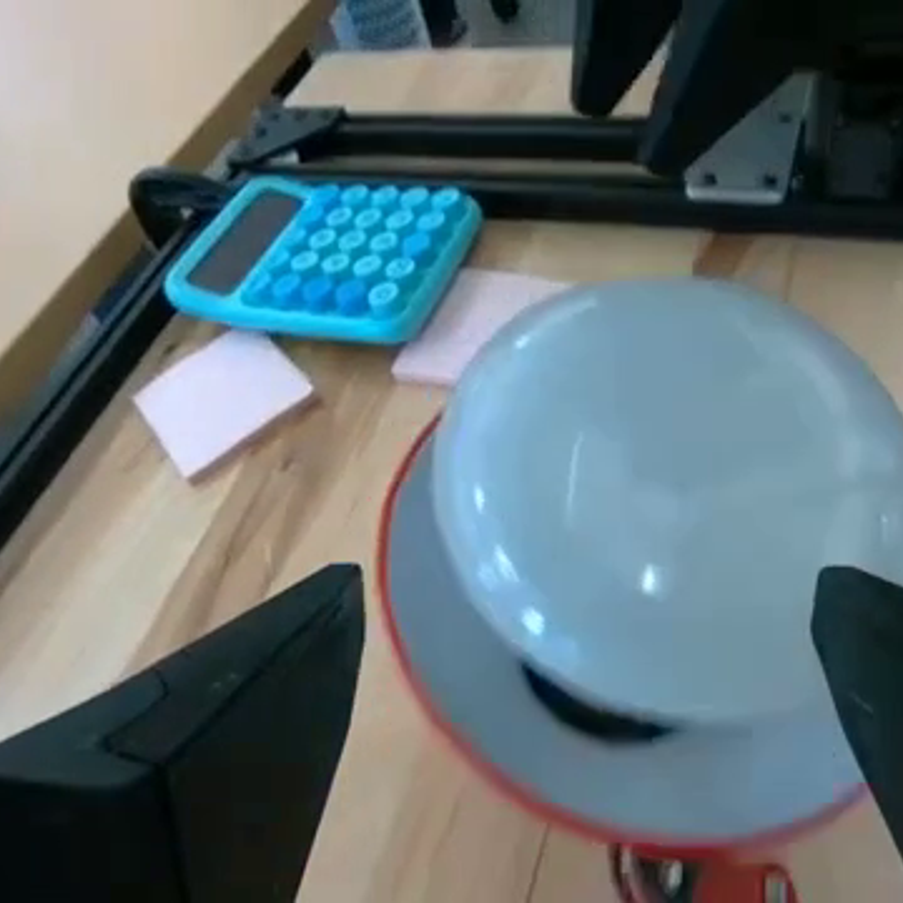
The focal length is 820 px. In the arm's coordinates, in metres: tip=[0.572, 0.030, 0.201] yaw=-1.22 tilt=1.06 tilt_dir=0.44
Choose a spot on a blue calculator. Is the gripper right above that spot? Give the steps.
Blue calculator: pixel (324, 262)
Going straight down, the gripper lands at: (616, 718)
Error right in the picture ≈ -0.138 m
Error up in the picture ≈ 0.299 m
Picture right, in the arm's axes = (cos(yaw), sin(yaw)) = (cos(-1.22), sin(-1.22)) = (0.344, -0.939)
Picture up, in the arm's axes = (-sin(yaw), cos(yaw)) = (0.939, 0.344)
Move = error right × picture right + error up × picture up = -0.138 × (0.344, -0.939) + 0.299 × (0.939, 0.344) = (0.233, 0.232) m
Target = tip + move = (0.572, 0.030) + (0.233, 0.232) = (0.805, 0.262) m
Length of the move = √(0.233² + 0.232²) = 0.329 m
Lined up (within 0.02 m)? 0.329 ≥ 0.02, so no
